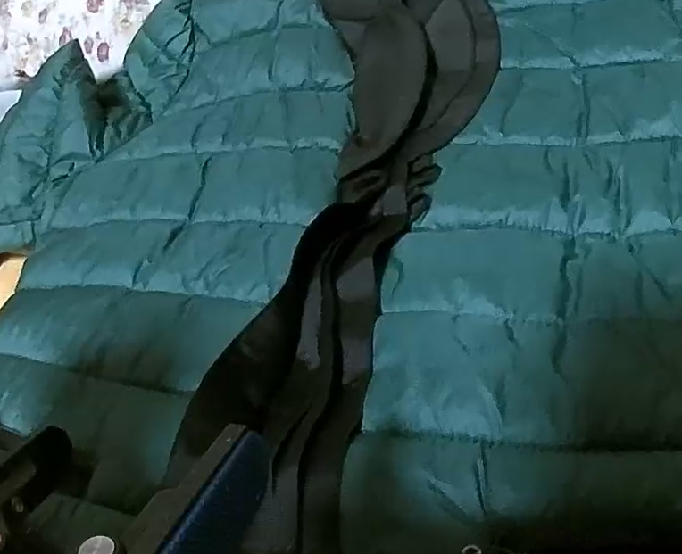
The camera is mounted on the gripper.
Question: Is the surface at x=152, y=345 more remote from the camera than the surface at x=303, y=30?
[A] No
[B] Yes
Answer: A

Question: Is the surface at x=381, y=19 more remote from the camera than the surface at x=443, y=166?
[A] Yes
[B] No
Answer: A

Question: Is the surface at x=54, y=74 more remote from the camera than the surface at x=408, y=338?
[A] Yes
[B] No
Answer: A

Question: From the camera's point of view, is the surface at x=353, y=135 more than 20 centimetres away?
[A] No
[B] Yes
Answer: B

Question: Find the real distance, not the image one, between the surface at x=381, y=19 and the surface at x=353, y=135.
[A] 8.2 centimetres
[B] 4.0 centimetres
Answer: A

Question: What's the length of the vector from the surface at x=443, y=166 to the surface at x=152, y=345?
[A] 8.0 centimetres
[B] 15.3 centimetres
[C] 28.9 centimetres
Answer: B

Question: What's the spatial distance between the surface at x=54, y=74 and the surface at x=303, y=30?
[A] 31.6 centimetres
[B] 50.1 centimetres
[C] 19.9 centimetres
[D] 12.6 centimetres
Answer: C

